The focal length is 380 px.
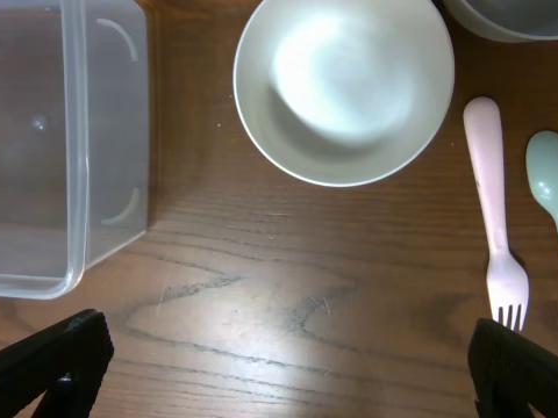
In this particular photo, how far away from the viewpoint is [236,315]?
0.920 ft

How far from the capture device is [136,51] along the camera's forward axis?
0.260 meters

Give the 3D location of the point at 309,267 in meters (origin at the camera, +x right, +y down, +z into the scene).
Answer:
(0.022, 0.042, 0.269)

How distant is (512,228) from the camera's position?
0.247m

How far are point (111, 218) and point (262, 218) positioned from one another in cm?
10.3

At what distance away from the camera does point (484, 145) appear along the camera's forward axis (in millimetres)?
237

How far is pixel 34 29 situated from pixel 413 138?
0.272m

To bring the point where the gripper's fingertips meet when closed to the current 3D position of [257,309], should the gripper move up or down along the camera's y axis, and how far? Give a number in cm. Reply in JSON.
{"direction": "down", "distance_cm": 3.9}

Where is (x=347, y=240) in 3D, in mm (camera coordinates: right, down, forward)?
(47, 22, 263)

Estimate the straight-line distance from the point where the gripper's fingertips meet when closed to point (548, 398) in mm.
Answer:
55

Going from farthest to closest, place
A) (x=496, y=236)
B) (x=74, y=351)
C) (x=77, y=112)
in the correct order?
1. (x=496, y=236)
2. (x=77, y=112)
3. (x=74, y=351)

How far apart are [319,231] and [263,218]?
0.132 ft

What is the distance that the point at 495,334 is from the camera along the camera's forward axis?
82 millimetres

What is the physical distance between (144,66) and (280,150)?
4.68 inches

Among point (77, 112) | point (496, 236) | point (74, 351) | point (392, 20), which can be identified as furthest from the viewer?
point (496, 236)

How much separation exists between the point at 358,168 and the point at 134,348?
0.220 meters

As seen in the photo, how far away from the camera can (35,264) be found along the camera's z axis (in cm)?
29.6

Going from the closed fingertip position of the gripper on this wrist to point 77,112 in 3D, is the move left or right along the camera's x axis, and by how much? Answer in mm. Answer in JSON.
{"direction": "left", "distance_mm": 96}

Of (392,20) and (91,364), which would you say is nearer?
(91,364)

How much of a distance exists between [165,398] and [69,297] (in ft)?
0.361

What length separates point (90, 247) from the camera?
0.191 m

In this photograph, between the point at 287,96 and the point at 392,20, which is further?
the point at 287,96

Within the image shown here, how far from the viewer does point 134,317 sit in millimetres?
291

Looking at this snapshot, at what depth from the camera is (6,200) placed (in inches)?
11.44

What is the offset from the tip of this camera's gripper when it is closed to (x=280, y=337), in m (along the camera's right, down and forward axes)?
(0.000, 0.060, 0.184)

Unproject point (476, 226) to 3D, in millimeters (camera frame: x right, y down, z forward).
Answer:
(132, 12, 250)

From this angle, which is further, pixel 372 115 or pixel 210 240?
pixel 210 240
